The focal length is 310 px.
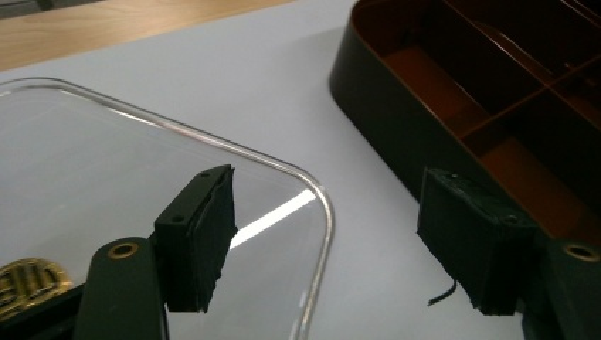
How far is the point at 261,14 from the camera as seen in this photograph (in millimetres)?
302

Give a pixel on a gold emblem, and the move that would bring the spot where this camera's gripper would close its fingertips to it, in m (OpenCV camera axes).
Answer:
(26, 281), offset (-0.146, 0.048, 0.039)

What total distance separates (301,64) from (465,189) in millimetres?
223

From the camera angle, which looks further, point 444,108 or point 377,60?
point 444,108

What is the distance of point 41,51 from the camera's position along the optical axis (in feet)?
0.81

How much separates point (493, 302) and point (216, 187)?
7.5 cm

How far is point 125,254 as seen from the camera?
0.212ft

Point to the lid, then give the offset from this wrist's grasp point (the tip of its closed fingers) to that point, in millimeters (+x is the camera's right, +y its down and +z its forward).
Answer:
(213, 142), offset (-72, -27, 107)

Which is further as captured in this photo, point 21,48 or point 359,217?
point 21,48

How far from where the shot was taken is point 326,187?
0.22 m

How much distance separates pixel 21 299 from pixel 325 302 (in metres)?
0.15

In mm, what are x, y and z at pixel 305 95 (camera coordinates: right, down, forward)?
(4, -63, 259)

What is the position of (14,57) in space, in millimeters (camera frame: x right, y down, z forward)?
(-225, -89, 241)

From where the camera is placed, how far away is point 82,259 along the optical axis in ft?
0.56

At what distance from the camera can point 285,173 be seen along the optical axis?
0.22 metres

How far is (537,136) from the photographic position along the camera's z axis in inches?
9.94

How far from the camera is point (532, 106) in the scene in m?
0.25

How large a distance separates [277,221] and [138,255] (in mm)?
138

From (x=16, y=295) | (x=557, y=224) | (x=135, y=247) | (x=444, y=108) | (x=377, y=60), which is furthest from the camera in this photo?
(x=444, y=108)

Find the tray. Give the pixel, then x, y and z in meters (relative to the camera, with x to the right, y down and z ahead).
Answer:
[383, 106], at (0.057, -0.044, 0.214)
